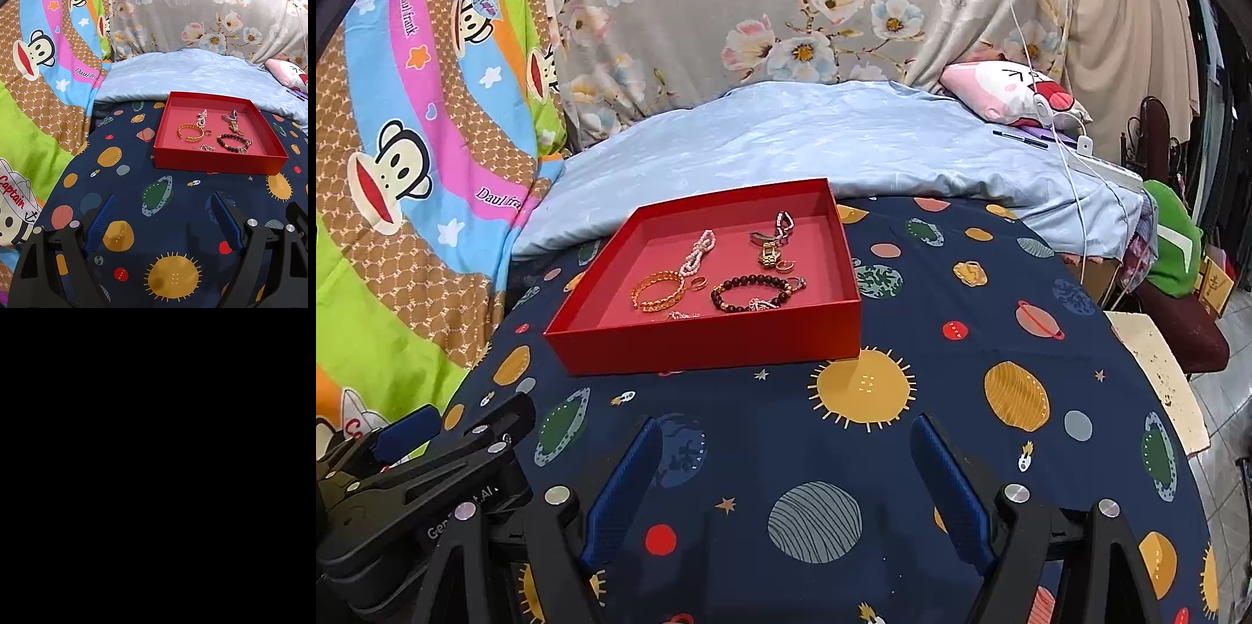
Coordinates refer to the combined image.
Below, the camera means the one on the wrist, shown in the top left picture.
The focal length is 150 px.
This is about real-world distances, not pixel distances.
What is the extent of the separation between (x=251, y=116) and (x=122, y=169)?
36.0 centimetres

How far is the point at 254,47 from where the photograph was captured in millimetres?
701

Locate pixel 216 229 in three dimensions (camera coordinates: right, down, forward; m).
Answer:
(0.085, 0.105, 0.168)

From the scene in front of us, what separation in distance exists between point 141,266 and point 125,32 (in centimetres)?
130.6

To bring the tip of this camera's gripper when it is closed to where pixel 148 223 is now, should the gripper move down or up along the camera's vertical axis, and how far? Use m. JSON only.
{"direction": "down", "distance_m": 0.061}

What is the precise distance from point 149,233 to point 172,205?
0.054 m

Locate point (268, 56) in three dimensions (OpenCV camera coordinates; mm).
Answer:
(884, -778, 679)

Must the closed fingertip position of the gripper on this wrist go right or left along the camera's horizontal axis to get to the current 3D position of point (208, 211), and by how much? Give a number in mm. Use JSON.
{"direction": "right", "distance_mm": 70}

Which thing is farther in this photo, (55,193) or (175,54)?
(175,54)

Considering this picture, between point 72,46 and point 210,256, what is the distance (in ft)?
2.773

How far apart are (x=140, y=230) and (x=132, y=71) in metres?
0.677

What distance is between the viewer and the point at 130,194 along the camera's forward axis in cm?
22.2

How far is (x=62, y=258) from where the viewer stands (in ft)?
0.467

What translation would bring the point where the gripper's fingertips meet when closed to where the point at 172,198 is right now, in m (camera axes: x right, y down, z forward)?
(0.019, 0.032, 0.081)

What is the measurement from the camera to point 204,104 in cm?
38.5

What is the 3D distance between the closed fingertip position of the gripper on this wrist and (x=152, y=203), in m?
0.088

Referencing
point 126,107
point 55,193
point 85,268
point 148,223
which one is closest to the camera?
point 85,268

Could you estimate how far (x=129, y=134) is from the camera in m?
0.336

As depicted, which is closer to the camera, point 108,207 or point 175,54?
point 108,207

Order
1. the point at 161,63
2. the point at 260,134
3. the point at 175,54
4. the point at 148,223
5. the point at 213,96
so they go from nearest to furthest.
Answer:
the point at 148,223 < the point at 260,134 < the point at 213,96 < the point at 161,63 < the point at 175,54

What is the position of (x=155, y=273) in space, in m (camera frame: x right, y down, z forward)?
(-0.001, 0.147, 0.135)

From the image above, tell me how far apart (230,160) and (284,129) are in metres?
0.311

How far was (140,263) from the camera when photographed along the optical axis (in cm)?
14.6

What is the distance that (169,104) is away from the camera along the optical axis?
36.8cm

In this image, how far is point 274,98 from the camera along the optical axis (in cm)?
40.3

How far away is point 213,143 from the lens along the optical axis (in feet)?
0.942

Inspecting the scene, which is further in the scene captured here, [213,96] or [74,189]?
[213,96]
